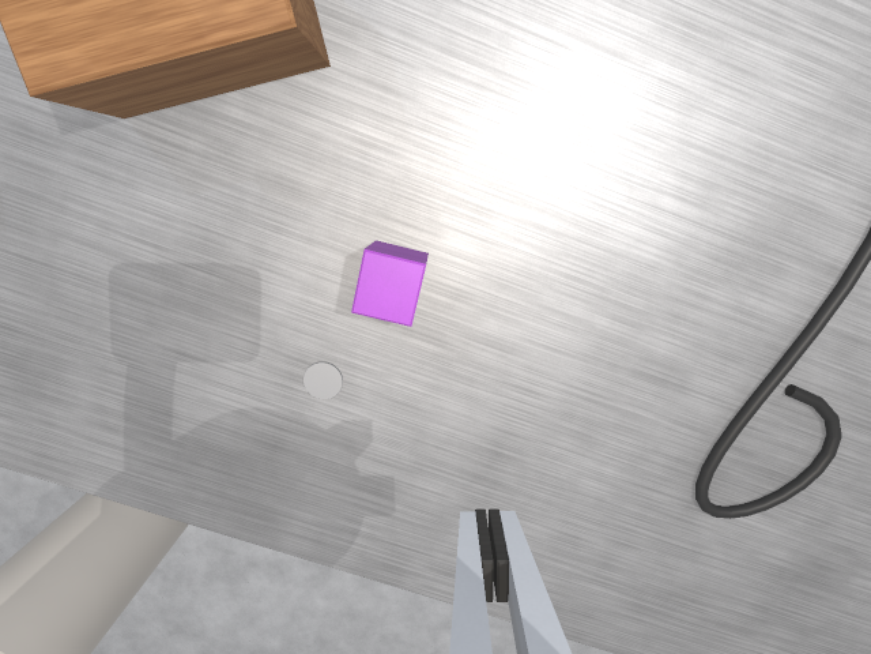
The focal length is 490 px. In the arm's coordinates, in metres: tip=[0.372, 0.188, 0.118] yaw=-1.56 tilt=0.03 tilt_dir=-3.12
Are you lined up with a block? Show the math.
Block: pixel (389, 282)
Where the gripper would land: (461, 346)
Gap right in the image: about -0.031 m
Gap up in the image: about 0.041 m
Image right, in the arm's axes = (cos(yaw), sin(yaw)) = (cos(-1.56), sin(-1.56)) = (0.011, -1.000)
Image up, in the arm's axes = (-sin(yaw), cos(yaw)) = (1.000, 0.011)
Move = gap right * image right + gap up * image up = -0.031 * (0.011, -1.000) + 0.041 * (1.000, 0.011) = (0.041, 0.031) m
Target = tip + move = (0.372, 0.188) + (0.041, 0.031) = (0.413, 0.219) m
Length of the move = sqrt(0.041^2 + 0.031^2) = 0.051 m
Lined up (within 0.02 m)? 0.051 >= 0.02, so no
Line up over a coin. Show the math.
Coin: pixel (323, 380)
Where the gripper would land: (461, 346)
Gap right in the image: about -0.073 m
Gap up in the image: about -0.017 m
Image right, in the arm's axes = (cos(yaw), sin(yaw)) = (cos(-1.56), sin(-1.56)) = (0.011, -1.000)
Image up, in the arm's axes = (-sin(yaw), cos(yaw)) = (1.000, 0.011)
Move = gap right * image right + gap up * image up = -0.073 * (0.011, -1.000) + (-0.017) * (1.000, 0.011) = (-0.018, 0.073) m
Target = tip + move = (0.372, 0.188) + (-0.018, 0.073) = (0.354, 0.261) m
Length of the move = sqrt((-0.018)^2 + 0.073^2) = 0.075 m
Already lined up (within 0.02 m)? 0.075 >= 0.02, so no
